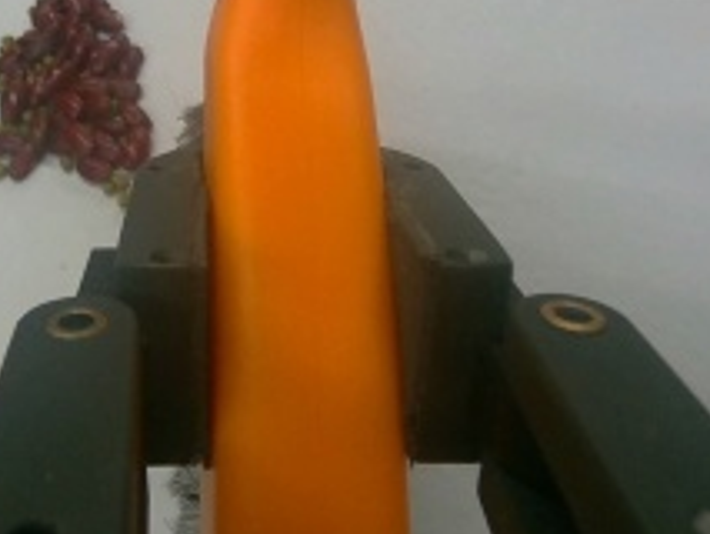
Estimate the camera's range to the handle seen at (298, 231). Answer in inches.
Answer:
About 3.2in.
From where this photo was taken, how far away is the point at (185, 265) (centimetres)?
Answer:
About 7.4cm.
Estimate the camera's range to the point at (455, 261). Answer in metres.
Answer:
About 0.078m.
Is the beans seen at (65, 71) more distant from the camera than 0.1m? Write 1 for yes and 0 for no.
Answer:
1
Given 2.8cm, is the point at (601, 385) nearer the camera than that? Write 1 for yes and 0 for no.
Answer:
0
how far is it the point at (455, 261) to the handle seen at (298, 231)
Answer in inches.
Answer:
About 0.7in.
